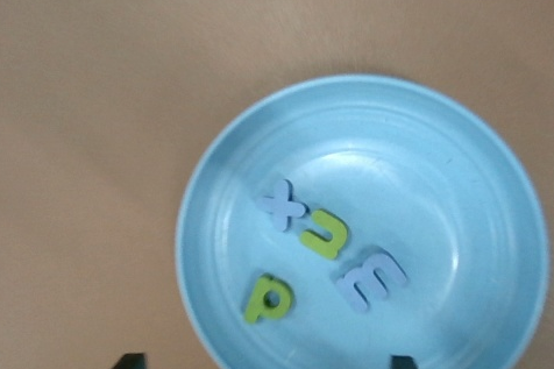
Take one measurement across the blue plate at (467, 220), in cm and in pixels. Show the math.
Real size ≈ 19.9 cm
Opposite edges: (186, 310), (535, 195)
Apparent size = sqrt((535 - 186)^2 + (310 - 195)^2) = 367 px
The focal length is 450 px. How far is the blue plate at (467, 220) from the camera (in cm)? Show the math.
Distance from the camera = focal length * real size / apparent size = 450 * 19.9 / 367 = 24.4 cm
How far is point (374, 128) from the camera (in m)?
0.25
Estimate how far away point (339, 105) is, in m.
0.24
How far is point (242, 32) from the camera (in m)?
0.26
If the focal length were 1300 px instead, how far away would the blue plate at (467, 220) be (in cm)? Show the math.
Distance from the camera = focal length * real size / apparent size = 1300 * 19.9 / 367 = 70.5 cm
